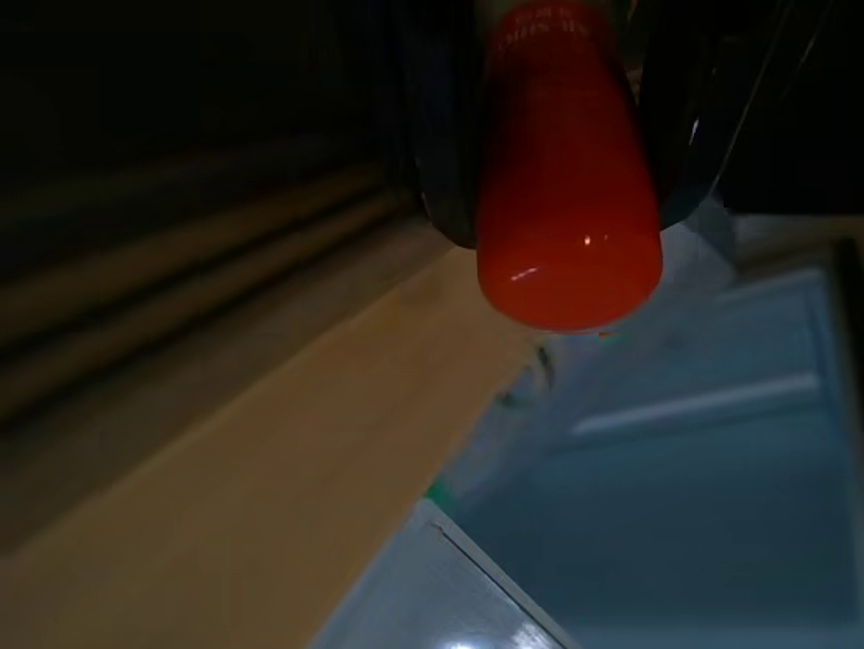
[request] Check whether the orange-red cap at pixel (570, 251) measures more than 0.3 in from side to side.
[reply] Yes.
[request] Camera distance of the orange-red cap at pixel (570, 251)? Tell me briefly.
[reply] Measured from the camera, the orange-red cap at pixel (570, 251) is 7.0 cm away.
